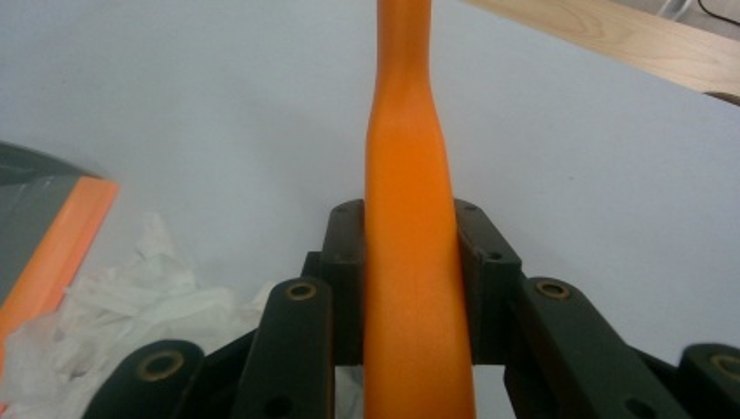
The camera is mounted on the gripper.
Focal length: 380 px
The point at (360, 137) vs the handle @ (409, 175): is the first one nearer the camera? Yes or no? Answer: no
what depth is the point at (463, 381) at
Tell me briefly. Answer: The camera is separated from the point at (463, 381) by 7.2cm.
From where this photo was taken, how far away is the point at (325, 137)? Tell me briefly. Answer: Measured from the camera, the point at (325, 137) is 20.3cm away.
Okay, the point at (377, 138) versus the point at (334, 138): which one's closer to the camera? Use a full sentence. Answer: The point at (377, 138) and the point at (334, 138) differ in depth, and the closer of them is the point at (377, 138).
